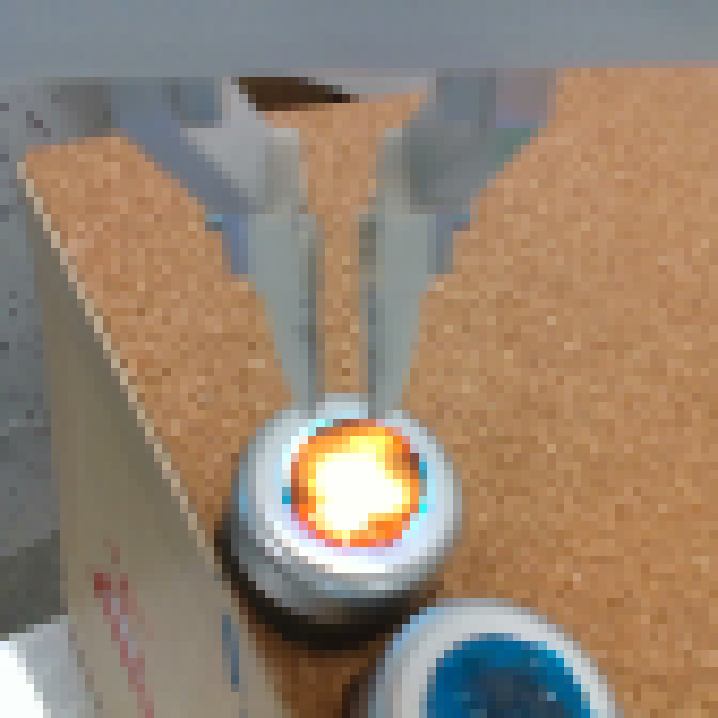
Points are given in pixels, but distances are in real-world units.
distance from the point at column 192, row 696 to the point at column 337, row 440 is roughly 6.5 inches
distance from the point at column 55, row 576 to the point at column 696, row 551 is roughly 56.2 inches
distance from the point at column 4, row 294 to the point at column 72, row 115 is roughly 10.8 inches
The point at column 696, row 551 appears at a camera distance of 12.1 inches.
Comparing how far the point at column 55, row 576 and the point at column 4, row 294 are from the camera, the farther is the point at column 55, row 576.
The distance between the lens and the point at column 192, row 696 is 14.1 inches.
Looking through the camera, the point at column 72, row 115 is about 40.4 inches away.
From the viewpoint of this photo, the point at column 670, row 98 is 19.0 inches away.
